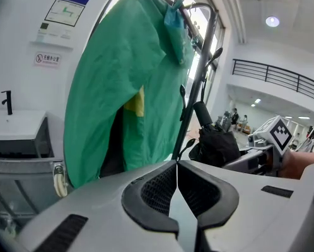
the spot at pixel (185, 59) camera range (centimeters): 28.9
Euclidean the green jacket seen at (127, 91)–the umbrella seen at (213, 142) (centimeters): 19.1
the rack pole seen at (195, 85) distance to camera (centimeters): 24.6
